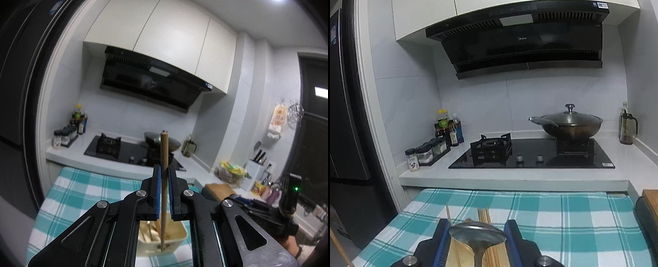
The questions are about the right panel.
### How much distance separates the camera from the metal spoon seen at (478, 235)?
10.4 centimetres

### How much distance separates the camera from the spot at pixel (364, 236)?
109.4 centimetres

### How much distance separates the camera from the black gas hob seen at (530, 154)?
91.7 centimetres

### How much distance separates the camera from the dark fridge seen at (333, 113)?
83.7 centimetres

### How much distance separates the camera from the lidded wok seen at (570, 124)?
76.7 centimetres

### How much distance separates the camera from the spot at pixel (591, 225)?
46.6 centimetres

